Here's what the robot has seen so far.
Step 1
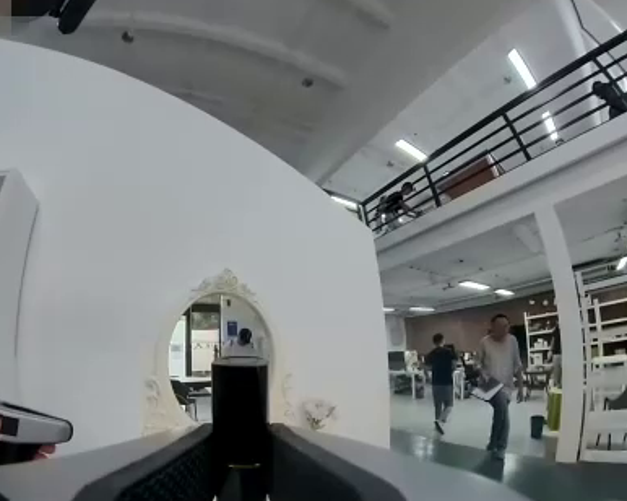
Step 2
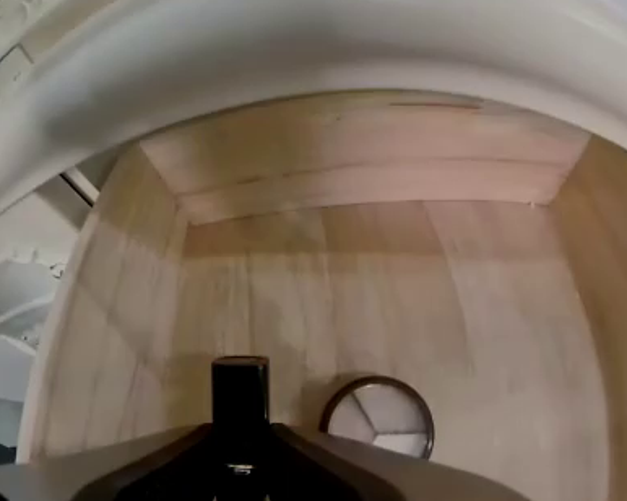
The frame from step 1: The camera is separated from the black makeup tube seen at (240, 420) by 84mm.
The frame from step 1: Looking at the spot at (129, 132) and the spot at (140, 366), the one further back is the spot at (129, 132).
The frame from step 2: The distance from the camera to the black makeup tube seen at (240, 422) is 80mm.
